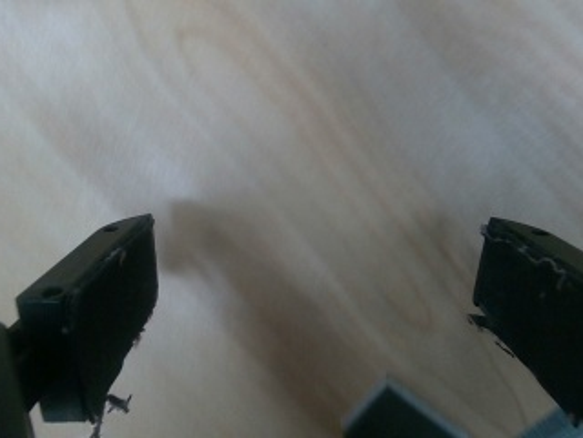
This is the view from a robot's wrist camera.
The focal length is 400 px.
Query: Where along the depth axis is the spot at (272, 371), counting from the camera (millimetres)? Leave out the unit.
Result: 117
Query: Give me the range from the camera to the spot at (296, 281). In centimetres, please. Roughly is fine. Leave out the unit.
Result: 11
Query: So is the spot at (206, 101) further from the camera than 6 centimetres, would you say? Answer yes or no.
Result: yes
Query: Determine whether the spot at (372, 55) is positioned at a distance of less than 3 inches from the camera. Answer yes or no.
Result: no
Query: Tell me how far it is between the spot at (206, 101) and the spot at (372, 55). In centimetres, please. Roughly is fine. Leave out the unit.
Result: 5
